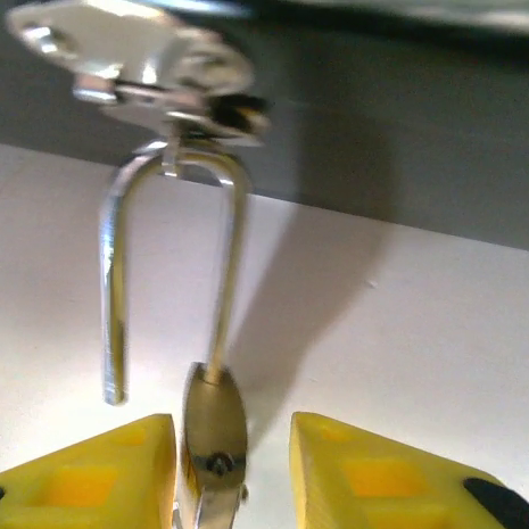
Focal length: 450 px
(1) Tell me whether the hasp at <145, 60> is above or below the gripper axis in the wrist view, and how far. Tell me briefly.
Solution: 71 millimetres up.
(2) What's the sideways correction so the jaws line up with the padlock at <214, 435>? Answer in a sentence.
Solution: I'd say 3 millimetres to the left.
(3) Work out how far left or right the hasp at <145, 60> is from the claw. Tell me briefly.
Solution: Close to 9 millimetres to the left.
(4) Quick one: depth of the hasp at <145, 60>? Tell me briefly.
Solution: Around 45 millimetres.
